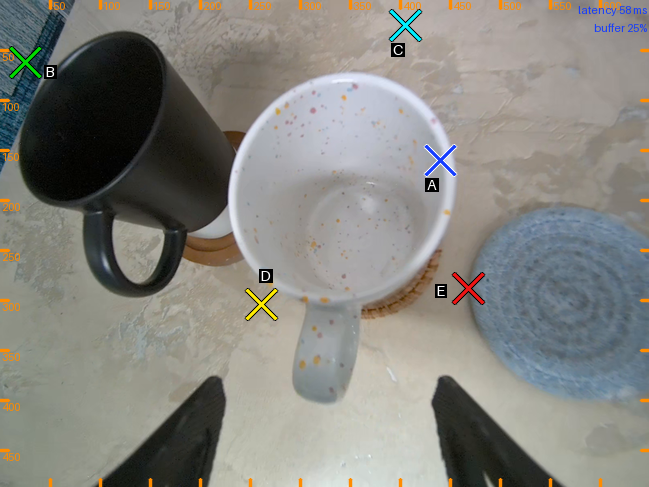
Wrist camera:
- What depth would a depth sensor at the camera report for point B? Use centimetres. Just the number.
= 38.0
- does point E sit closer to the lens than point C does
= yes
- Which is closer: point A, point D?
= point A
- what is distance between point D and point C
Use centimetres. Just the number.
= 25.0
